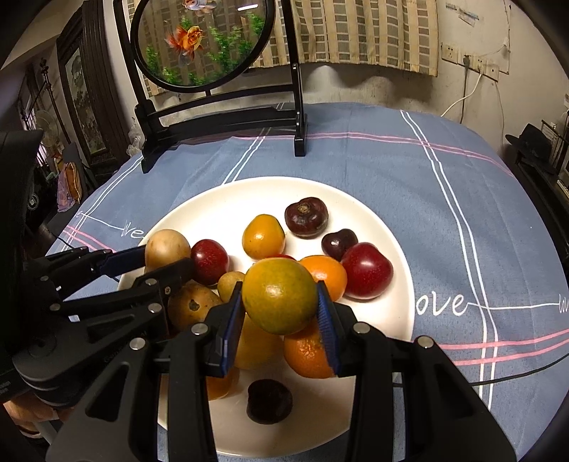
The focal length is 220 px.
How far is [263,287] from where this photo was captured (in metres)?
0.097

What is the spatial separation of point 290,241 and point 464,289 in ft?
0.579

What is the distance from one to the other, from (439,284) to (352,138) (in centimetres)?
27.8

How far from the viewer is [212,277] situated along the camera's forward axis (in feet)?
0.560

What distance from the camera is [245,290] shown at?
10.4 centimetres

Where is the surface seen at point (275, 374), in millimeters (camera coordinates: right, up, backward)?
(-4, -102, -132)

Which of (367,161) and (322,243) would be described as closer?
(322,243)

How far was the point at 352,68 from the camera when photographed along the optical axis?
70.9 centimetres

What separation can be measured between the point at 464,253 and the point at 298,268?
190 mm

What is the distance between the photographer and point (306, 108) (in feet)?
1.577

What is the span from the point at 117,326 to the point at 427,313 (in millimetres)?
207

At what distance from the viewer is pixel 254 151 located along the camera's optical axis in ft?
1.210

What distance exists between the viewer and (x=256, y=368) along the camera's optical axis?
0.138 meters

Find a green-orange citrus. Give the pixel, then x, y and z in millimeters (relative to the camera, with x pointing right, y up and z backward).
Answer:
(280,296), at (-1, -28, -94)

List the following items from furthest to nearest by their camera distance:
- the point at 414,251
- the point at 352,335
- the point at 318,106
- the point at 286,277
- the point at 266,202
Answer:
the point at 318,106
the point at 266,202
the point at 414,251
the point at 286,277
the point at 352,335

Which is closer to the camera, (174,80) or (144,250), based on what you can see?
(144,250)

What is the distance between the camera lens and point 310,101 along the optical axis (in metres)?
0.884

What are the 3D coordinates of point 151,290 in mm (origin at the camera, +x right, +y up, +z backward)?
(-71, -32, -101)
